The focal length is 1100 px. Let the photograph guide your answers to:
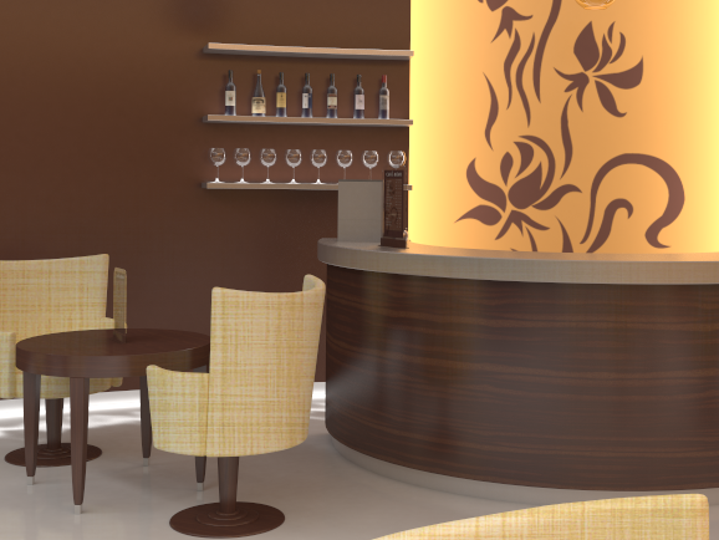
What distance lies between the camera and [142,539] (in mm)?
4521

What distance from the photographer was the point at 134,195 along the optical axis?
275 inches

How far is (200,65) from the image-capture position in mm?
7053

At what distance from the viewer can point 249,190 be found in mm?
7200

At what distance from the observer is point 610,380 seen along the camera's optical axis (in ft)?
15.8

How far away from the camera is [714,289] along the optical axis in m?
4.83

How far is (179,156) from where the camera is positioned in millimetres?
7066

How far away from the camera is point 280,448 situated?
450 centimetres

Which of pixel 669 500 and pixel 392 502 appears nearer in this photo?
pixel 669 500

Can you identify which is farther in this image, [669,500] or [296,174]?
[296,174]

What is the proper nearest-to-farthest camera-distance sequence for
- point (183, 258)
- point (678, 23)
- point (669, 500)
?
1. point (669, 500)
2. point (183, 258)
3. point (678, 23)

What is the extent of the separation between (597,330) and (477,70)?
362cm

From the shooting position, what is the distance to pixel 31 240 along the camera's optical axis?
677cm

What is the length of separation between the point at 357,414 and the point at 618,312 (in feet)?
4.82

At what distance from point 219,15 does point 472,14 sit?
77.2 inches

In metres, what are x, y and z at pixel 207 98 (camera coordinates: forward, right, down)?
(7.08, -0.98, -1.10)

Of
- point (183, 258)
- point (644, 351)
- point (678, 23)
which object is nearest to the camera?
point (644, 351)

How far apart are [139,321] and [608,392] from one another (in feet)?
11.0

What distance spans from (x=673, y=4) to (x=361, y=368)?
13.1ft

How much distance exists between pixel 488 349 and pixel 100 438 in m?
2.43

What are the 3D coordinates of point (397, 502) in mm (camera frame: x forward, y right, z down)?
(5017, 173, 1032)

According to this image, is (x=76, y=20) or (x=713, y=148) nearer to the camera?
(x=76, y=20)

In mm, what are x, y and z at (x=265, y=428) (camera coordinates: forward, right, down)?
(4442, -368, 622)
